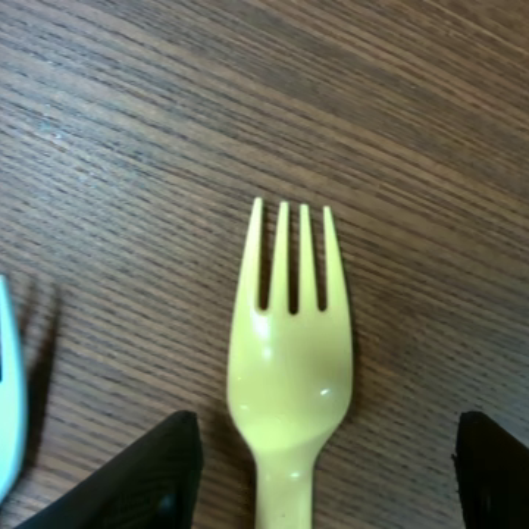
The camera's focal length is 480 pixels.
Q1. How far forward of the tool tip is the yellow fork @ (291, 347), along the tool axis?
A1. ~0.016 m

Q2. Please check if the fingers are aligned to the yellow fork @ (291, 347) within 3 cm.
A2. Yes

